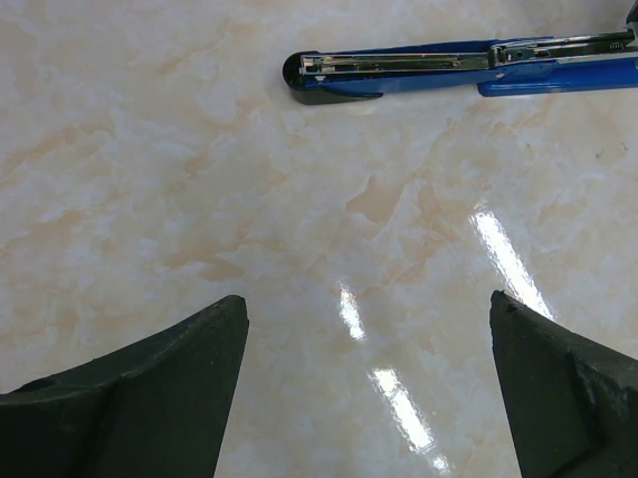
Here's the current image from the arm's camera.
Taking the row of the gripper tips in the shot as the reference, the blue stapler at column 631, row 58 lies above it.
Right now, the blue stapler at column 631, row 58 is 29.7 centimeters from the gripper tips.
